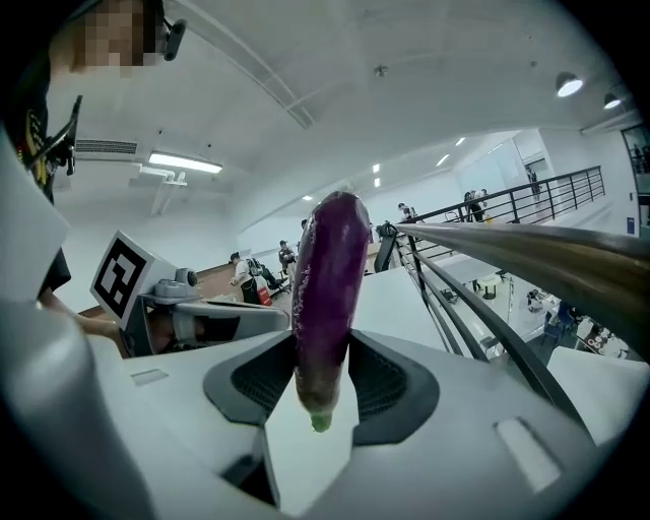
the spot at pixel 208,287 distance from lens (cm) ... 326.4
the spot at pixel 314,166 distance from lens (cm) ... 314.2
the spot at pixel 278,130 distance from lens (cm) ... 265.6
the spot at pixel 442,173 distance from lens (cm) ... 646.3
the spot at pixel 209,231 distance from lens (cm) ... 361.0
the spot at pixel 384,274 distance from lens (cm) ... 106.4
